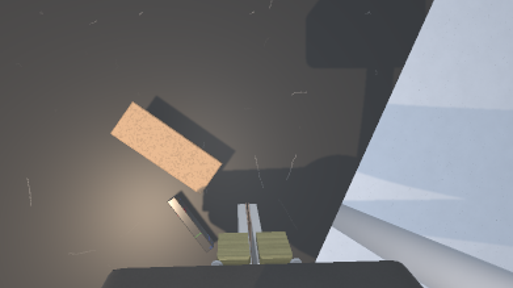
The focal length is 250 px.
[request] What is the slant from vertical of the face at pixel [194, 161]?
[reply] 90 degrees
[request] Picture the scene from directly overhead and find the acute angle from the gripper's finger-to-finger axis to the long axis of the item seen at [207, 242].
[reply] 55 degrees
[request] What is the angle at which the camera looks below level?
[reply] 81 degrees
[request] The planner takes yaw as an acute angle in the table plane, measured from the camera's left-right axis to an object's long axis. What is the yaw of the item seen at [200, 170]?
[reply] 35 degrees
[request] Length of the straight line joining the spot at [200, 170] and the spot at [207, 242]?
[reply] 6.5 cm
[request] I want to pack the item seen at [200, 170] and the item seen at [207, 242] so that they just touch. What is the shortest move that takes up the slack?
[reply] 1.6 cm
